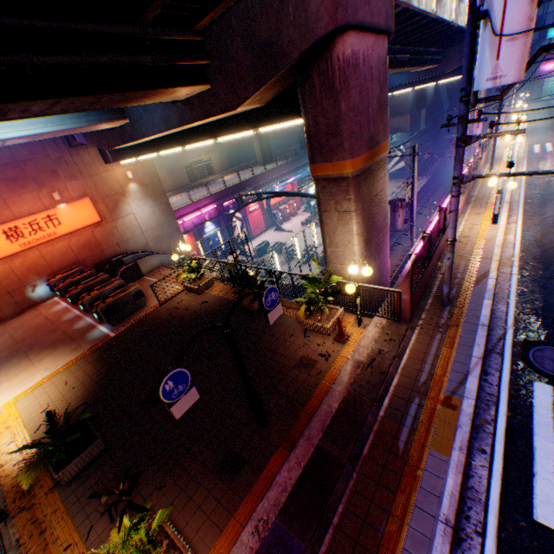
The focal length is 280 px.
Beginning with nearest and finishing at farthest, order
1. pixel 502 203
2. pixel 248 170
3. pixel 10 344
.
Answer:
pixel 10 344 → pixel 502 203 → pixel 248 170

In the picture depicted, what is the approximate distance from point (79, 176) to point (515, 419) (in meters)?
22.6

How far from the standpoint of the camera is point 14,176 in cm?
1481

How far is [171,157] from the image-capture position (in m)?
47.3

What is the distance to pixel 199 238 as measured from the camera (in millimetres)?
29578

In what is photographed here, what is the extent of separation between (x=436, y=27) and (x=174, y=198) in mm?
35458

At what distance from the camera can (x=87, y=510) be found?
5.98 metres

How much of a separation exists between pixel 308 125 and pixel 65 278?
55.2ft

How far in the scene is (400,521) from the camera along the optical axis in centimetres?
487

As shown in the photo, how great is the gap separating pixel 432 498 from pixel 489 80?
7964mm

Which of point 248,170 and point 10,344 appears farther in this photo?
point 248,170

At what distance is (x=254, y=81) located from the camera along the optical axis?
7617mm

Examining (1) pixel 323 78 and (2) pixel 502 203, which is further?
(2) pixel 502 203

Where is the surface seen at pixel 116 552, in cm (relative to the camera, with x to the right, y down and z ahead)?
(-253, 435, 437)

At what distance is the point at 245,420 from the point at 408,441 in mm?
3777

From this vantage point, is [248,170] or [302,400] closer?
[302,400]

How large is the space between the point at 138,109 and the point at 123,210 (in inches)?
391

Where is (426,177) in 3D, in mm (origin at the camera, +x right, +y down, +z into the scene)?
(23635, -15825, 43844)

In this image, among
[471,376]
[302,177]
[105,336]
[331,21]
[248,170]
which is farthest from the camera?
[248,170]

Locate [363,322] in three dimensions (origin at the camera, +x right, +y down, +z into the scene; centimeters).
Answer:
(285, 151, 918)

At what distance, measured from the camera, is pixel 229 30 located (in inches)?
287

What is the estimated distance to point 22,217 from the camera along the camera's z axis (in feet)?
49.8

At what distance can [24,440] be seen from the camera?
26.1 feet
